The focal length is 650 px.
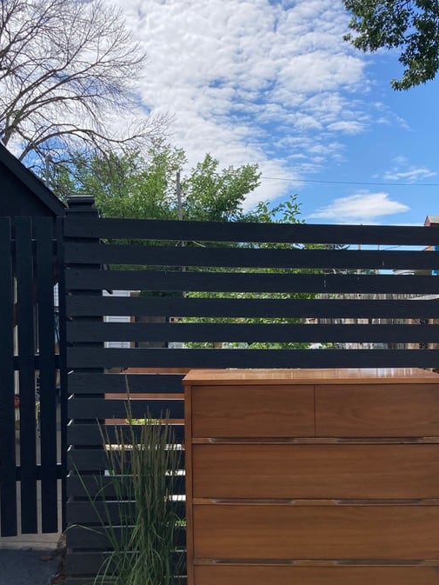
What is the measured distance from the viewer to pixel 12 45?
2134cm

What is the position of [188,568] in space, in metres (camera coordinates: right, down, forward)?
(-0.12, 1.08, 2.44)

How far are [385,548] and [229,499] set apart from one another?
63 centimetres

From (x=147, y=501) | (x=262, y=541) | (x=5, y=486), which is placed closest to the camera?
(x=262, y=541)

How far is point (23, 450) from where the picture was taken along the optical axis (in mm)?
3521

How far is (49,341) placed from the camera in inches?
139

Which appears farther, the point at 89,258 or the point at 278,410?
the point at 89,258

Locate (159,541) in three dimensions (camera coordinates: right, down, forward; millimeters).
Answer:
(-279, 1163, 2919)

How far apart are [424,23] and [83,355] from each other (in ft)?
31.6

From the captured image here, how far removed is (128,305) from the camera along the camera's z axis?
317cm

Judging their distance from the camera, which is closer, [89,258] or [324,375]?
[324,375]

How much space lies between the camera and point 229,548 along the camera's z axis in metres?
2.45

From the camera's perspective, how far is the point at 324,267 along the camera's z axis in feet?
10.9

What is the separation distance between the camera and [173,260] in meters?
3.23

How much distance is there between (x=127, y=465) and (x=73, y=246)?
1.10 meters

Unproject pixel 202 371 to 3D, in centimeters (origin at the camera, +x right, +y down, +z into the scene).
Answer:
(-8, 36, 289)

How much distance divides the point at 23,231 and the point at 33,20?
20.4m

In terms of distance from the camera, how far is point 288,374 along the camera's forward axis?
2742 millimetres

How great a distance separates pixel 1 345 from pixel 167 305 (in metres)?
1.05

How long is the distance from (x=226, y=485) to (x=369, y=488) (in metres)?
0.55

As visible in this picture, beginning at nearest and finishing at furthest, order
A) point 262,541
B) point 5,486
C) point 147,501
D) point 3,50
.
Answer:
1. point 262,541
2. point 147,501
3. point 5,486
4. point 3,50

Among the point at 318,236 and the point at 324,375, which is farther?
the point at 318,236

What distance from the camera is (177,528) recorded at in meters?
3.03
